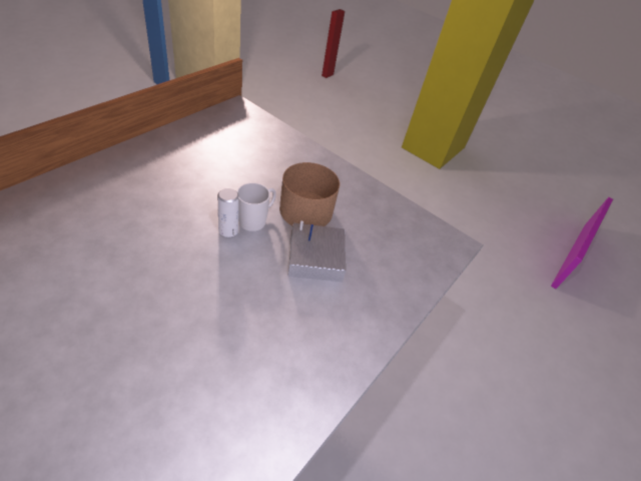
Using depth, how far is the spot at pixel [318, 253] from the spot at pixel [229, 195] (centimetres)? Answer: 26.7
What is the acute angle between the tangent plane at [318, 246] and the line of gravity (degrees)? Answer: 90
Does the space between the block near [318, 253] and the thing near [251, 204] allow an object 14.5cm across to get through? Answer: nope
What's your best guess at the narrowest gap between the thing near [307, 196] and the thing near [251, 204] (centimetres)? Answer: 1.4
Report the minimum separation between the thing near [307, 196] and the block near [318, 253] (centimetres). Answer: 2.4
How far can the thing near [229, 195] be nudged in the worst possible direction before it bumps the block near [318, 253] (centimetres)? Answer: 14.6
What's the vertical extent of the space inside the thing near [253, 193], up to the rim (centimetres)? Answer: 9.7
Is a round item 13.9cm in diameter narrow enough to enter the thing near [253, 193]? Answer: nope
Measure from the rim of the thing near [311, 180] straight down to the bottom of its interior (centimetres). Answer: 11.0
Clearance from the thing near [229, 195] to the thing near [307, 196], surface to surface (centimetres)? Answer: 13.4
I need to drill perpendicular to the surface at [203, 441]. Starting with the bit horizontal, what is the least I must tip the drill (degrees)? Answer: 90
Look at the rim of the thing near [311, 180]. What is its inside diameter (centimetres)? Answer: 15.7
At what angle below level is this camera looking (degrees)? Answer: 46
